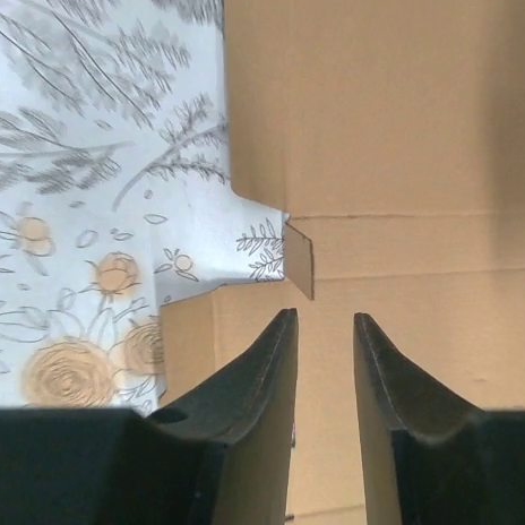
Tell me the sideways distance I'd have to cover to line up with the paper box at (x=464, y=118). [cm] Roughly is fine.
6 right
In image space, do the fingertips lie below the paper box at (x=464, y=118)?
yes
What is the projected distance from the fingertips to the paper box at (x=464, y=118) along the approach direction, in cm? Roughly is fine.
12
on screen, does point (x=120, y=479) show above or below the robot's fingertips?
below
